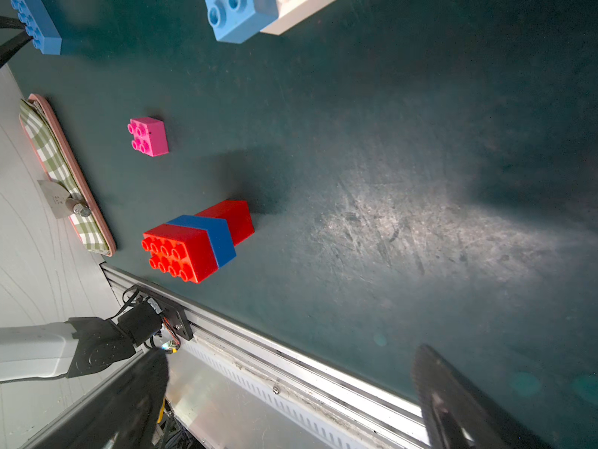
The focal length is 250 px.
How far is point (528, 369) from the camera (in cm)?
14.5
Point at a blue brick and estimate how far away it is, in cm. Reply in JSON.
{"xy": [237, 17], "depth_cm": 12.9}
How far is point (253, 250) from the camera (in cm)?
25.8
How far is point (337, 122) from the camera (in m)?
0.16
